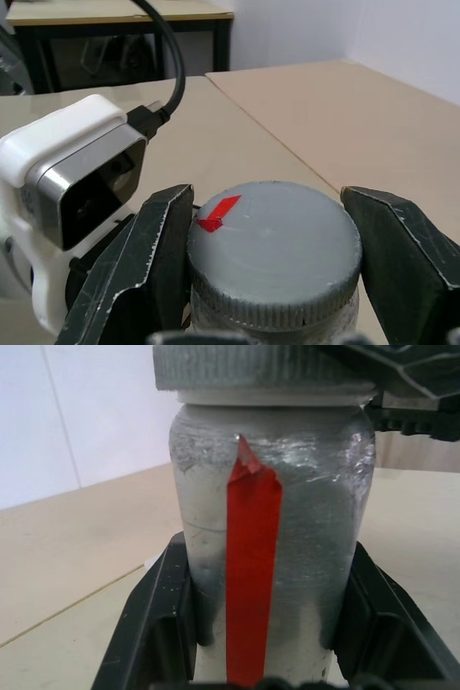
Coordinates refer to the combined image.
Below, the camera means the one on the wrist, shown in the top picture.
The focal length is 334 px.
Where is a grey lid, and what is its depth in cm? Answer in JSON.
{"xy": [273, 251], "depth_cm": 8.0}
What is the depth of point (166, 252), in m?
0.068
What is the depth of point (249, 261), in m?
0.078
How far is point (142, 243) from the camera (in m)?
0.066
